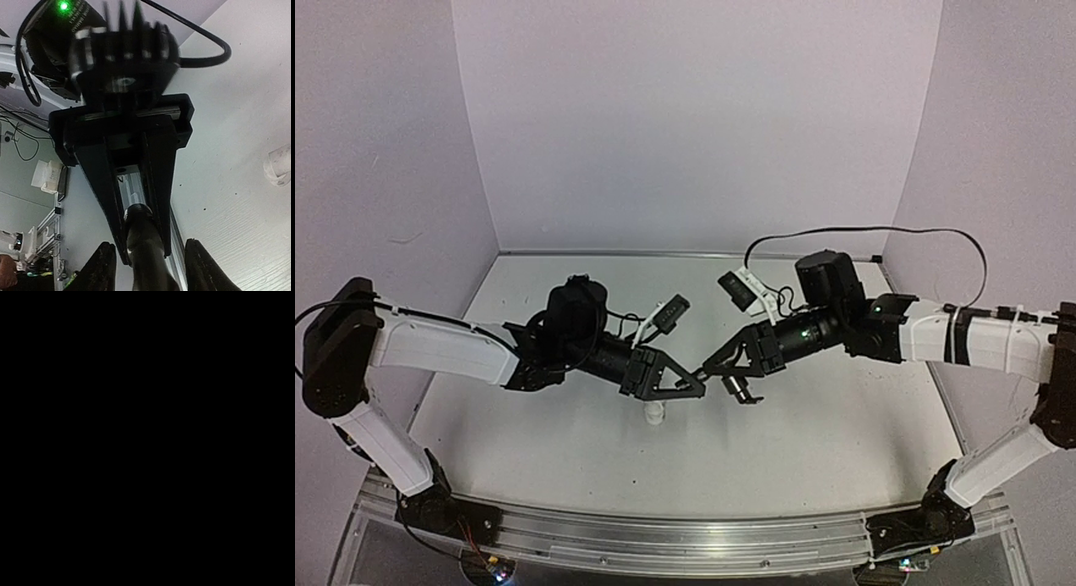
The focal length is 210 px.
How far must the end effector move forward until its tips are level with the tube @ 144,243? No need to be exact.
9 mm.
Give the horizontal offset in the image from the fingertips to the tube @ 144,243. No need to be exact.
Left: 5 mm.
